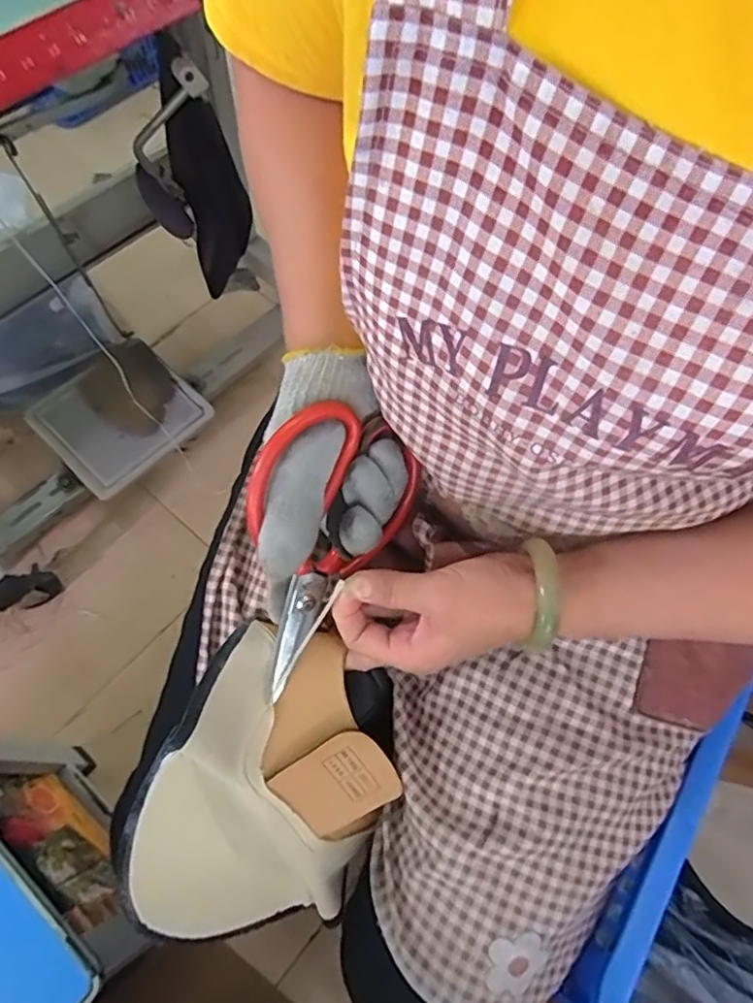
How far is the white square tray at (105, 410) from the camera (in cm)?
106.9
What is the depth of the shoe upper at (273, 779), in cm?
39.2
